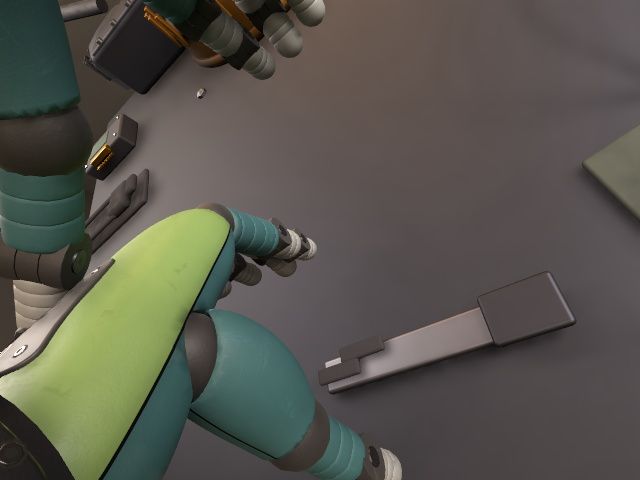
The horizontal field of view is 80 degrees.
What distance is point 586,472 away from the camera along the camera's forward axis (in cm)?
25.1

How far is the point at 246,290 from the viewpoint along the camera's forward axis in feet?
1.771

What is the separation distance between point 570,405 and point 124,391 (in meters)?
0.305

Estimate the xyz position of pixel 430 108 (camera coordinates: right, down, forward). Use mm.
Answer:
(134, -159, 459)

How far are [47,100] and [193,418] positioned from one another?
0.080 m

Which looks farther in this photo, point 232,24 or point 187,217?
point 232,24

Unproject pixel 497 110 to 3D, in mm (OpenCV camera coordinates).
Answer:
(187, -136, 400)

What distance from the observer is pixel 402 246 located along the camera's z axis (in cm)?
40.7

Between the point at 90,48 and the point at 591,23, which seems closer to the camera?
the point at 591,23

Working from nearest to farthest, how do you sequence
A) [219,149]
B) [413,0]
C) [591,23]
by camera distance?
[591,23], [413,0], [219,149]

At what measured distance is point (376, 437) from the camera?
34.5 centimetres

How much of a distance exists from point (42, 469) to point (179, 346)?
0.033 meters

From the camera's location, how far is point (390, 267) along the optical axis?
0.406 metres

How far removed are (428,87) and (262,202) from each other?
29.0 centimetres

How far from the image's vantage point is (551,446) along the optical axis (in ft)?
0.876

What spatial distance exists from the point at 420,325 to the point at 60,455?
33.3 centimetres

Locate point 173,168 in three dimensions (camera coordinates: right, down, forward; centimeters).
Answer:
(-33.5, -16.4, 87.0)

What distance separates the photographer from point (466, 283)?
0.349 metres

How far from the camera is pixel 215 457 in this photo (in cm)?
45.4

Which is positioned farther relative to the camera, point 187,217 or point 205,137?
point 205,137

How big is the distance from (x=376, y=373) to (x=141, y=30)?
3.857 ft

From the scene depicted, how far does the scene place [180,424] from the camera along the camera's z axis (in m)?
0.081

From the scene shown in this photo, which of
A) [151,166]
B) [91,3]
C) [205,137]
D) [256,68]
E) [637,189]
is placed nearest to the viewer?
[256,68]
